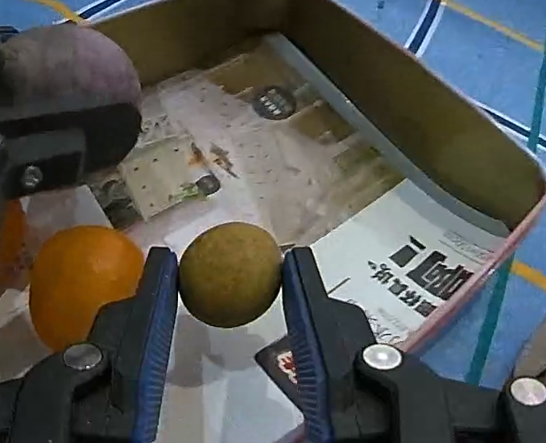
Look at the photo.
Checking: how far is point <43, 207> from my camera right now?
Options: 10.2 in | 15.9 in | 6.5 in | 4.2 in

6.5 in

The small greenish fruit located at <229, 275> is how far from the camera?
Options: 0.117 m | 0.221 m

0.117 m

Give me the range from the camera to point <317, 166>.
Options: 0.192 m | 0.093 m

0.192 m

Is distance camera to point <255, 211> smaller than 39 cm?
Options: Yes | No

Yes

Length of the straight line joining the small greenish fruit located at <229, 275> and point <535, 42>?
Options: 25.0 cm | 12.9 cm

25.0 cm

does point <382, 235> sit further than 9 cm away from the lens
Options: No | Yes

Yes

